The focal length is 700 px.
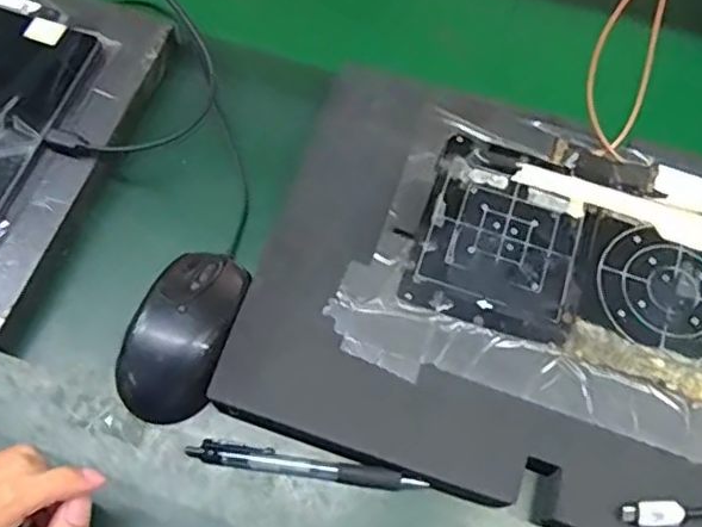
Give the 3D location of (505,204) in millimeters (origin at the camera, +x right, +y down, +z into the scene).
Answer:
(100, -38, 463)

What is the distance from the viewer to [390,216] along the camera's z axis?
450mm

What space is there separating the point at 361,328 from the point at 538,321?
107 millimetres

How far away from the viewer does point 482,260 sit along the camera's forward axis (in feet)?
1.46

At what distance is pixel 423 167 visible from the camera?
0.47 m

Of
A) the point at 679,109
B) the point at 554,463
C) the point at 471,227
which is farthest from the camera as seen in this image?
the point at 679,109

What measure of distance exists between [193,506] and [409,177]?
0.25 metres

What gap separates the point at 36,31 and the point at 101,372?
0.793 feet

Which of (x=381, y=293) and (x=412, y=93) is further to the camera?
(x=412, y=93)

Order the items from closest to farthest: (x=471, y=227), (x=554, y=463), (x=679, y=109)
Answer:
1. (x=554, y=463)
2. (x=471, y=227)
3. (x=679, y=109)

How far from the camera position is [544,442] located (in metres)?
0.40

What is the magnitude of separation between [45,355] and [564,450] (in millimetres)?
317

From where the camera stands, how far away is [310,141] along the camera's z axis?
18.87 inches

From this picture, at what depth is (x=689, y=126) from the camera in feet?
2.30

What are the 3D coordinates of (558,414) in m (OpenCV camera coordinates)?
(0.118, 0.087, 0.405)

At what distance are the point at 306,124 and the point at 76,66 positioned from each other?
0.16 meters

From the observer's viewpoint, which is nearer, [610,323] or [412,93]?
[610,323]

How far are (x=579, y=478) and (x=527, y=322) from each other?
93mm

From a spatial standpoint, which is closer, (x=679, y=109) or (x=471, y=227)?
(x=471, y=227)

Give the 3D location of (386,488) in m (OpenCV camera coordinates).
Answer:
(0.020, 0.130, 0.402)

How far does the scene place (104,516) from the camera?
0.39 m

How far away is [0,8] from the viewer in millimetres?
469

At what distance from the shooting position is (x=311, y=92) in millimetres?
501
